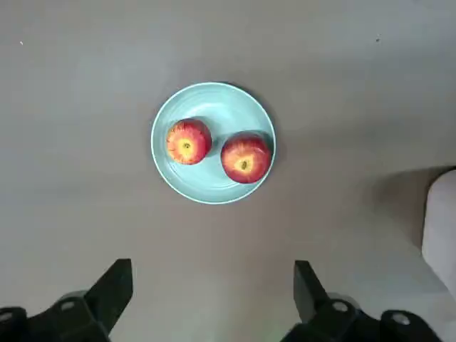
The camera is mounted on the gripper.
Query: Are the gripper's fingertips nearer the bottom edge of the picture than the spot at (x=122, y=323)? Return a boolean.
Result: false
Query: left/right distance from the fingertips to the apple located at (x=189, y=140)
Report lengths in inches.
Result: left: 2.1 inches
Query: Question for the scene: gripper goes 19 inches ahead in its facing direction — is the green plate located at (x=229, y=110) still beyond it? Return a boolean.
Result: false
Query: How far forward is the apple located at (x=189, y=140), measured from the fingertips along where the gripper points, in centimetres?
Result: roughly 25.3 centimetres
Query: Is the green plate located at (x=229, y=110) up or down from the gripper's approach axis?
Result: up
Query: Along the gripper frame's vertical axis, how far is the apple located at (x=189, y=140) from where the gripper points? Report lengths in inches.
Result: up: 2.7 inches
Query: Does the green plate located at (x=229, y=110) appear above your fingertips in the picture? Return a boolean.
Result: true
